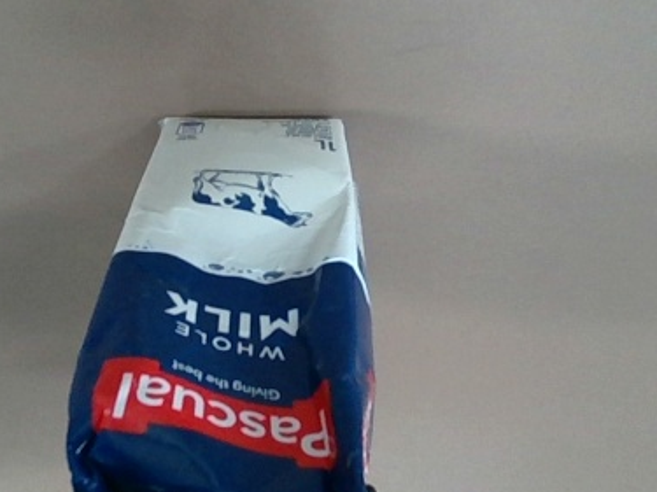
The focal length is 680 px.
What's the distance between the surface at (628, 188) and the milk at (228, 356)? Use mm. -> Roughly 229 mm.
Work out which of the surface at (346, 291) and the surface at (295, 216) is closer to the camera. -> The surface at (346, 291).
closer to camera: the surface at (431, 470) or the milk at (228, 356)? -> The milk at (228, 356).
Could you work out the distance between the surface at (568, 114) and the surface at (346, 291)? Use mm. -> Roughly 169 mm.
